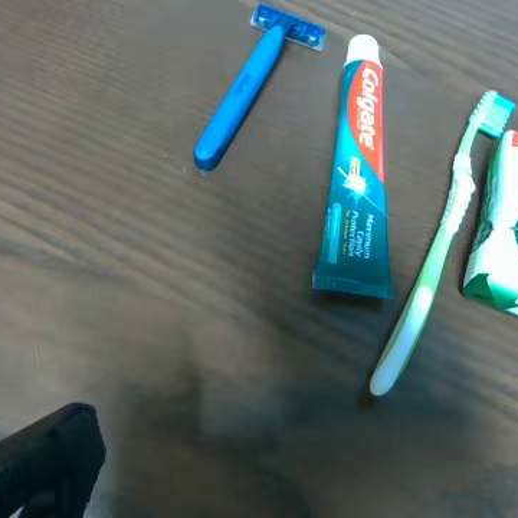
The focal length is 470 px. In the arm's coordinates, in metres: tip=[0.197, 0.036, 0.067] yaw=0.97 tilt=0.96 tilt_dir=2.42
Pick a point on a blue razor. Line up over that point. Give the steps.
Blue razor: at (284, 26)
Spot straight below the gripper: (268, 461)
Offset right in the image ≈ -0.004 m
Offset up in the image ≈ 0.219 m
Image right, in the arm's axes = (cos(yaw), sin(yaw)) = (cos(0.97), sin(0.97)) = (0.565, 0.825)
Image up, in the arm's axes = (-sin(yaw), cos(yaw)) = (-0.825, 0.565)
Move = offset right · image right + offset up · image up = -0.004 · (0.565, 0.825) + 0.219 · (-0.825, 0.565) = (-0.183, 0.120) m
New position = tip + move = (0.197, 0.036) + (-0.183, 0.120) = (0.014, 0.156) m
Length of the move = √((-0.183)² + 0.120²) = 0.219 m
Lined up to begin with (within 0.02 m)? 0.219 ≥ 0.02, so no
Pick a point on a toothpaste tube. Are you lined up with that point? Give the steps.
Toothpaste tube: at (354, 264)
Spot straight below the gripper: (268, 461)
Offset right in the image ≈ 0.031 m
Offset up in the image ≈ 0.076 m
Image right, in the arm's axes = (cos(yaw), sin(yaw)) = (cos(0.97), sin(0.97)) = (0.565, 0.825)
Image up, in the arm's axes = (-sin(yaw), cos(yaw)) = (-0.825, 0.565)
Move = offset right · image right + offset up · image up = 0.031 · (0.565, 0.825) + 0.076 · (-0.825, 0.565) = (-0.045, 0.069) m
New position = tip + move = (0.197, 0.036) + (-0.045, 0.069) = (0.152, 0.105) m
Length of the move = √((-0.045)² + 0.069²) = 0.082 m
Lined up (within 0.02 m)? 0.082 ≥ 0.02, so no
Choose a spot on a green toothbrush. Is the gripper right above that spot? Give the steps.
Green toothbrush: at (495, 108)
Spot straight below the gripper: (268, 461)
Offset right in the image ≈ 0.114 m
Offset up in the image ≈ 0.179 m
Image right, in the arm's axes = (cos(yaw), sin(yaw)) = (cos(0.97), sin(0.97)) = (0.565, 0.825)
Image up, in the arm's axes = (-sin(yaw), cos(yaw)) = (-0.825, 0.565)
Move = offset right · image right + offset up · image up = 0.114 · (0.565, 0.825) + 0.179 · (-0.825, 0.565) = (-0.083, 0.195) m
New position = tip + move = (0.197, 0.036) + (-0.083, 0.195) = (0.114, 0.231) m
Length of the move = √((-0.083)² + 0.195²) = 0.212 m
Lined up (within 0.02 m)? 0.212 ≥ 0.02, so no
